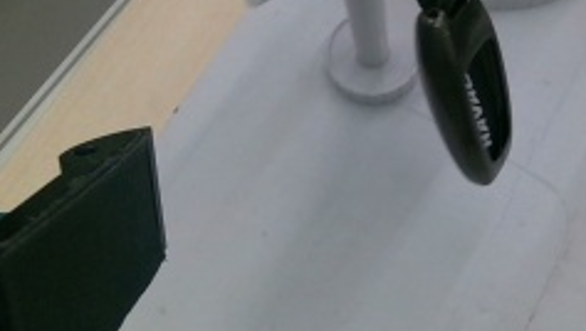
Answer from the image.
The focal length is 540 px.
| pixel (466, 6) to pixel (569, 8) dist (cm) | 18 |
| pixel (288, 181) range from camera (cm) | 32 |
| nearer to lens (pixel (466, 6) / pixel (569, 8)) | pixel (466, 6) |
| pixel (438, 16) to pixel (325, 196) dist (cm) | 16 |
